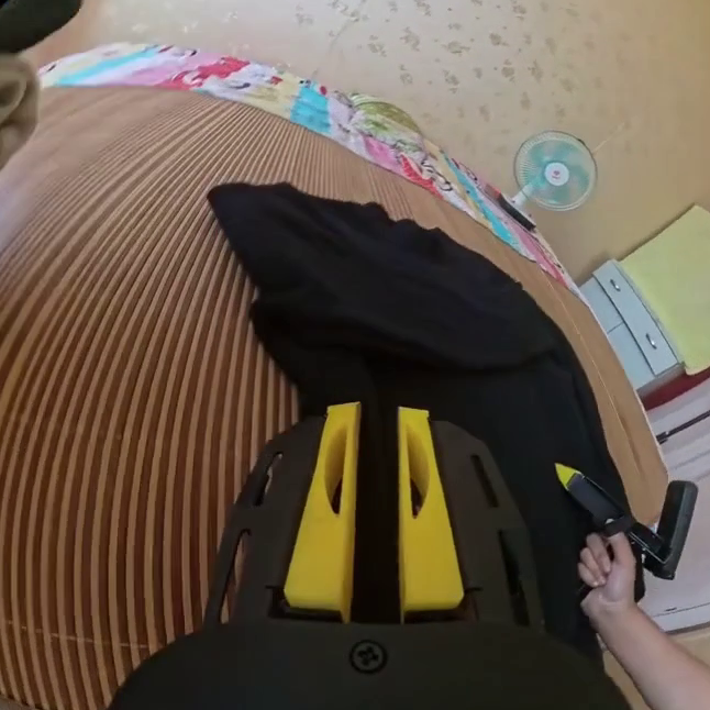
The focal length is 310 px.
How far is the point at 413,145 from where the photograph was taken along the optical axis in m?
0.983

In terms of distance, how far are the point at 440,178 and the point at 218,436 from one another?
108.2cm

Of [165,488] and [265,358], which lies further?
[265,358]

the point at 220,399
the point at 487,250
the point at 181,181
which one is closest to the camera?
the point at 220,399

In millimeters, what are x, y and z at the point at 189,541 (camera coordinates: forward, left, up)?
(122, 84, -86)

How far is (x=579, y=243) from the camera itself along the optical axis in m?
1.736

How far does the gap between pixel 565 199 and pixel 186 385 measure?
168.1cm

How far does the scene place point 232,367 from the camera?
0.195m

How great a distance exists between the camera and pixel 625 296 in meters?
1.637

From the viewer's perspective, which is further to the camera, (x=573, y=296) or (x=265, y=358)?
(x=573, y=296)

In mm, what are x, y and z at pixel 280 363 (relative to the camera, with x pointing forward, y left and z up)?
(217, 52, -5)

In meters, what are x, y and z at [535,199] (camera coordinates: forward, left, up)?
(1.286, -0.851, 0.805)

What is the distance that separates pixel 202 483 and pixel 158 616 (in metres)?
0.072

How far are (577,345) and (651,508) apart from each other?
45.4 centimetres

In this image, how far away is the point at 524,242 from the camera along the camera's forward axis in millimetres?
1063

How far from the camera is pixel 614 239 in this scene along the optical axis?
1670 millimetres

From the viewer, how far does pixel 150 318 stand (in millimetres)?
184

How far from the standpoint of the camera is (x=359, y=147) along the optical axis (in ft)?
2.378

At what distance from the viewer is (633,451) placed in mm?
542

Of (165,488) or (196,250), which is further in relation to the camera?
(196,250)

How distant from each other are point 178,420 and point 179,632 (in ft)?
0.361

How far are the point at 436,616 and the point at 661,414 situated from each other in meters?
2.773

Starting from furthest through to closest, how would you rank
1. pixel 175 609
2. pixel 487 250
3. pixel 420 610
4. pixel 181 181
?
pixel 487 250
pixel 181 181
pixel 175 609
pixel 420 610
